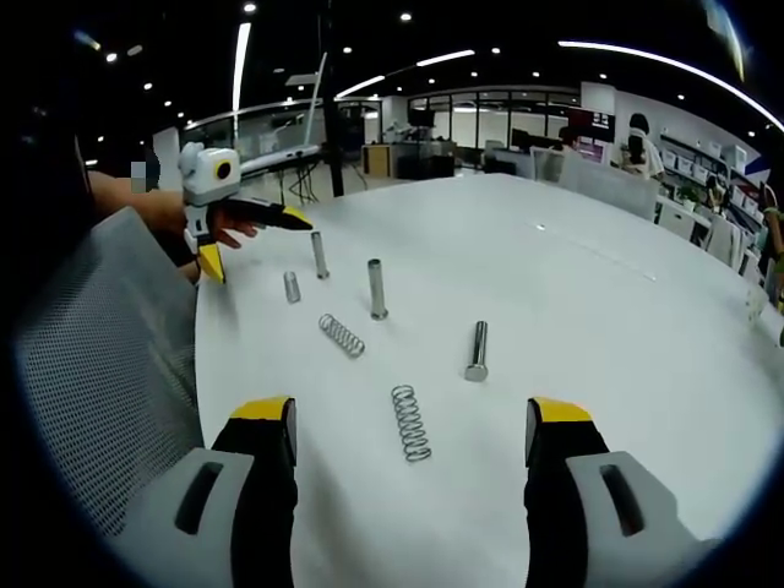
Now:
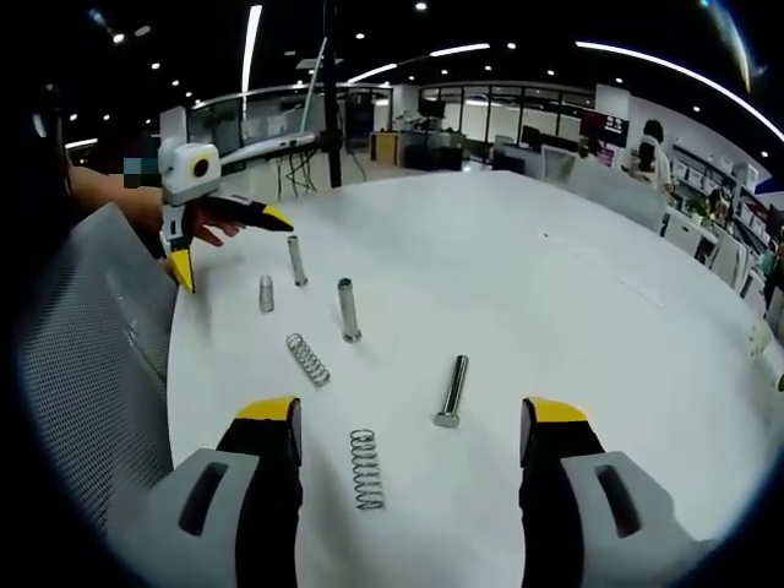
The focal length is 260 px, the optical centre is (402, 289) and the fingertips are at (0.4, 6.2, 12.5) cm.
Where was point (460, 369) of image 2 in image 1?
[481, 332]
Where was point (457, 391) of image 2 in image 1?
[481, 349]
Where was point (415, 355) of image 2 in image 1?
[439, 326]
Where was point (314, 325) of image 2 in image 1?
[342, 308]
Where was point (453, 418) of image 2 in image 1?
[482, 369]
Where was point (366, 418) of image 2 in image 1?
[403, 378]
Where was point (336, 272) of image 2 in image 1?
[355, 265]
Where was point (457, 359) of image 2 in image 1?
[477, 324]
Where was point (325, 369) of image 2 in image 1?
[360, 341]
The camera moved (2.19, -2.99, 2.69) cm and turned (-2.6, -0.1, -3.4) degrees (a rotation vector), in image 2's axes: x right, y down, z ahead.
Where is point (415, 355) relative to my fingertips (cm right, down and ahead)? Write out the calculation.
In image 1: (439, 326)
Lens distortion: small
With the camera's turn undone = (439, 326) rotated by (2.6, 0.1, 3.4) degrees = (437, 316)
Parallax in y = 316 − 355 = -39 px
Pixels from centre = 316 − 289 = 27 px
Depth = (focal length × move down − pixels from centre × move ahead) / parallax = (260 × (-2.99) − 27 × 2.69) / (-39) = (-777.4 − 72.63) / (-39) = -850.03 / (-39) = 21.8 cm
Right of the camera ≈ 1.2 cm
Down from the camera ≈ 5.7 cm
Offset = (right, down, depth) − fingertips = (1.2, 5.7, 21.8) − (0.4, 6.2, 12.5) = (0.8, -0.5, 9.3) cm
If I closed now, would that point be between the fingertips? no
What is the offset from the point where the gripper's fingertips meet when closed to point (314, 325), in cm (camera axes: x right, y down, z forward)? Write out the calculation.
In image 1: (342, 308)
Lens distortion: small
With the camera's turn undone = (342, 308) rotated by (2.6, 0.1, 3.4) degrees = (342, 293)
Parallax in y = 293 − 325 = -32 px
Pixels from centre = 293 − 289 = 4 px
Depth = (focal length × move down − pixels from centre × move ahead) / parallax = (260 × (-2.99) − 4 × 2.69) / (-32) = (-777.4 − 10.76) / (-32) = -788.16 / (-32) = 24.6 cm
Right of the camera ≈ -8.7 cm
Down from the camera ≈ 3.6 cm
Offset = (right, down, depth) − fingertips = (-8.7, 3.6, 24.6) − (0.4, 6.2, 12.5) = (-9.1, -2.6, 12.1) cm
If I closed now, would that point be between the fingertips? no
